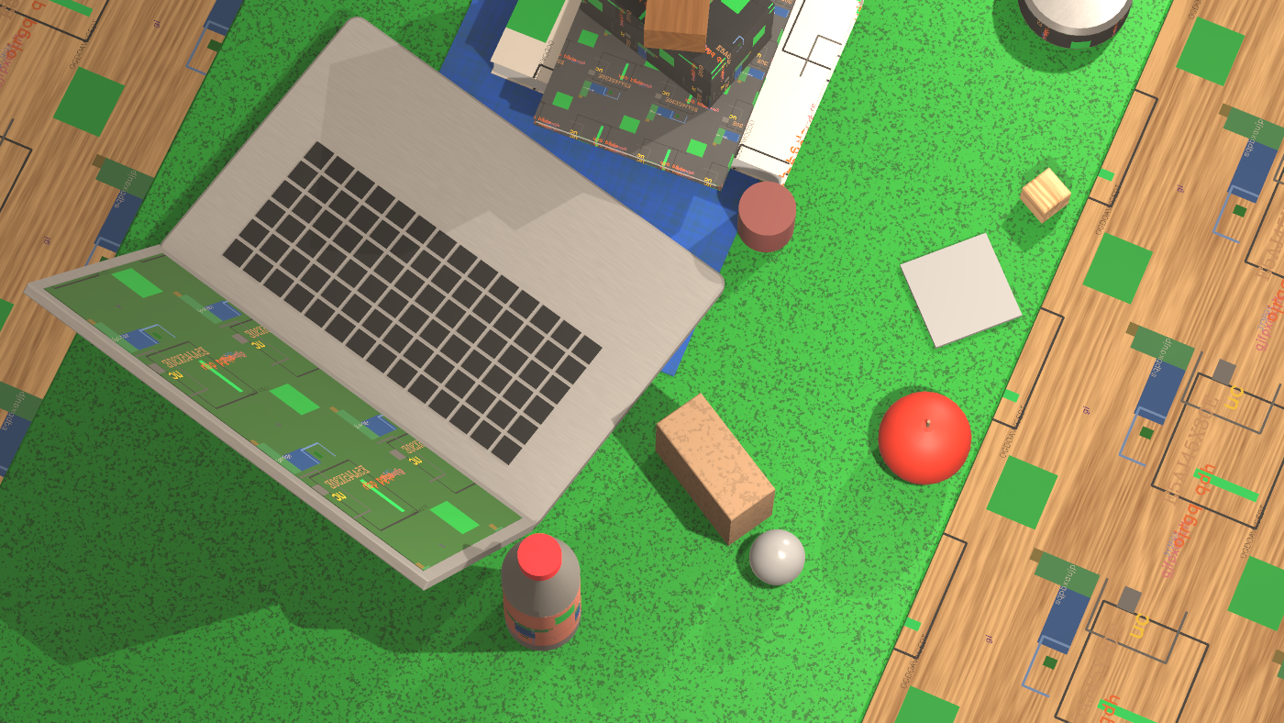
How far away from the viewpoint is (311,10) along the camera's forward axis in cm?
325.0

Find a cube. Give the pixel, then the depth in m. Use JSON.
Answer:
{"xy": [1045, 195], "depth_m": 3.183}

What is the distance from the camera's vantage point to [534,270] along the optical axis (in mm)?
3177

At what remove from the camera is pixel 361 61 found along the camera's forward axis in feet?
10.58

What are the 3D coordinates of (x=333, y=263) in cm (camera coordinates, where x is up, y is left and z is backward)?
(7.1, 22.4, -317.6)

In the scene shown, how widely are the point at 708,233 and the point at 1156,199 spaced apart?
0.93 meters

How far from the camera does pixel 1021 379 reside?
13.006 feet

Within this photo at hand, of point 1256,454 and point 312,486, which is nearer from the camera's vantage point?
point 312,486

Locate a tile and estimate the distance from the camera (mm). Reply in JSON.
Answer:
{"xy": [960, 290], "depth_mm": 3184}

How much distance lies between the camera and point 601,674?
3.10m

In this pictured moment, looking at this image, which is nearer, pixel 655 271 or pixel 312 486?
pixel 312 486

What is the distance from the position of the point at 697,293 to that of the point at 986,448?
82.8 centimetres

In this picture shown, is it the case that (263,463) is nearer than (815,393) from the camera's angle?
Yes

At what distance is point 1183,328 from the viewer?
156.71 inches

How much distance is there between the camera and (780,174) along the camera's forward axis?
10.452ft

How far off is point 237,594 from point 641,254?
38.4 centimetres

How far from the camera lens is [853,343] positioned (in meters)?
3.17

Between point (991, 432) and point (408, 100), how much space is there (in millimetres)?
917

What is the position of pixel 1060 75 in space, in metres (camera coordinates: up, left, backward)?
(0.212, -0.311, -3.239)
